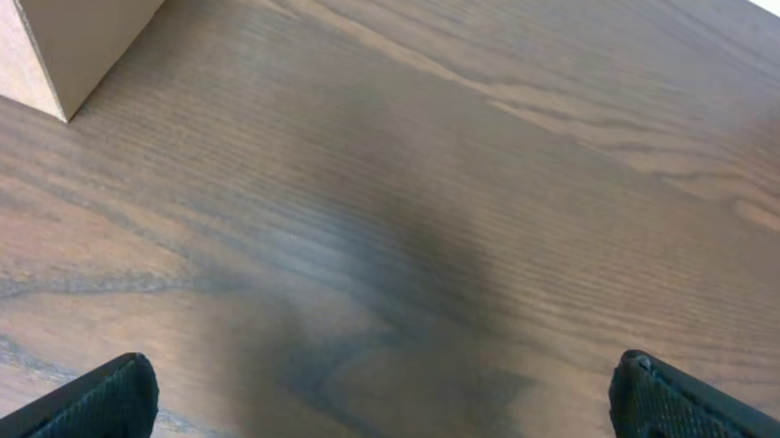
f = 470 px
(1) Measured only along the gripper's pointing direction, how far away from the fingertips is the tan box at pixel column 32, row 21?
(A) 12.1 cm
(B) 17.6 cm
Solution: (A) 12.1 cm
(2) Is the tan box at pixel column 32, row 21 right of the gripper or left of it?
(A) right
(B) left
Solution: (B) left
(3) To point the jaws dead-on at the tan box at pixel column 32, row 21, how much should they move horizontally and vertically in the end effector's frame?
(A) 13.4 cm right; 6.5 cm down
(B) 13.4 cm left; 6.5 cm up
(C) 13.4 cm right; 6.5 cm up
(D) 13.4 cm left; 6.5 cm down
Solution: (B) 13.4 cm left; 6.5 cm up
